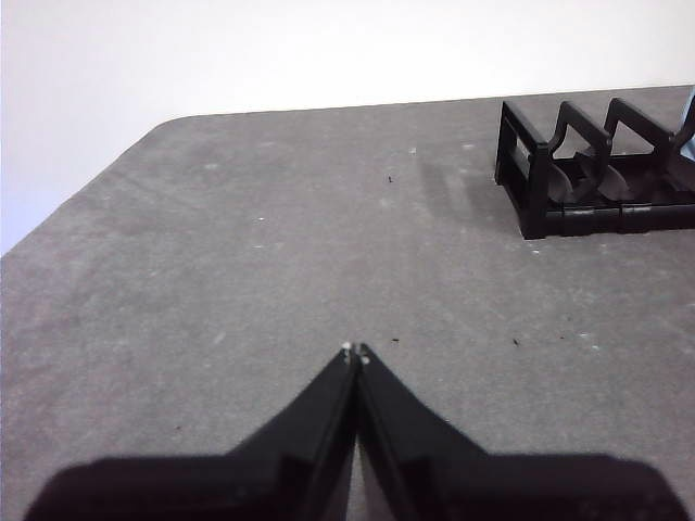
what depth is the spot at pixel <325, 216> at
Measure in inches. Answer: 18.1 in
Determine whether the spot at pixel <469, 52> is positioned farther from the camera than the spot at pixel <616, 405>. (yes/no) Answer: Yes
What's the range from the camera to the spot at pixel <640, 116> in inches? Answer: 16.1 in
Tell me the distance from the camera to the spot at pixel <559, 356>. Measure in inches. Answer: 11.4 in
